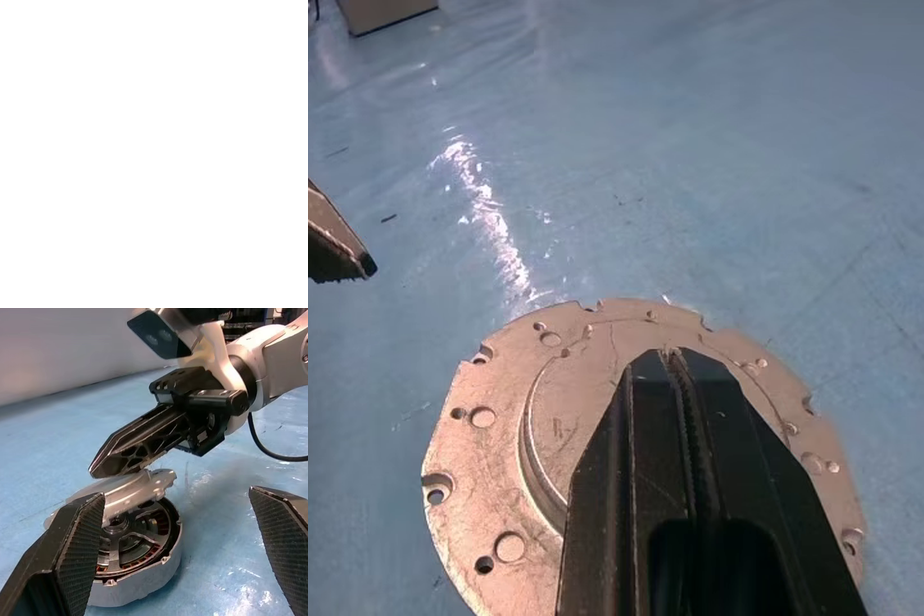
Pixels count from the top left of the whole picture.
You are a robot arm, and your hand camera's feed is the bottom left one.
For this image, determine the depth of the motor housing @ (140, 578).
13.9 centimetres
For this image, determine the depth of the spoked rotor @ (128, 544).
16.1 centimetres
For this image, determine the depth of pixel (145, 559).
15.0 centimetres
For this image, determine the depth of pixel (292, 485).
25.3 centimetres
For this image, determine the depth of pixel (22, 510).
23.8 centimetres
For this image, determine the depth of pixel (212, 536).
19.9 centimetres
